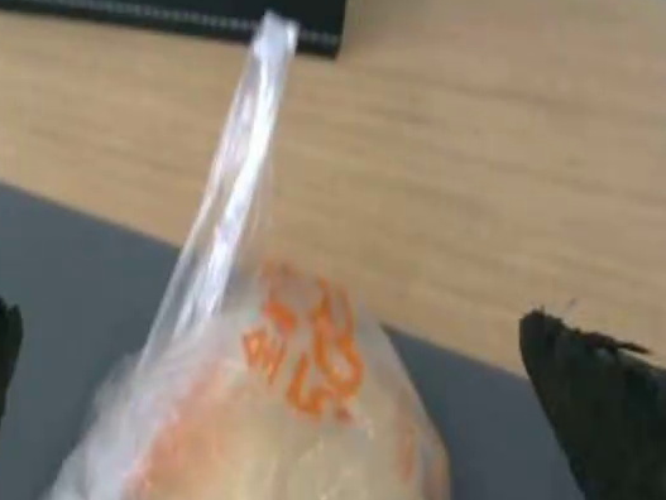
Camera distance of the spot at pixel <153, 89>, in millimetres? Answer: approximately 296 millimetres
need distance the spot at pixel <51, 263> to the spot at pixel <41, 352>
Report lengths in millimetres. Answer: approximately 34 millimetres
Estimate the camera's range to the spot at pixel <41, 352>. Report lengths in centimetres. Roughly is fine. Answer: approximately 20 centimetres
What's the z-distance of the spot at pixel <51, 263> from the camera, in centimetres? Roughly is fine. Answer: approximately 22 centimetres
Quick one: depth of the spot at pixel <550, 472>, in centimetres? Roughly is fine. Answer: approximately 21 centimetres
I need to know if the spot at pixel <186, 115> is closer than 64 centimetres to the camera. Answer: yes
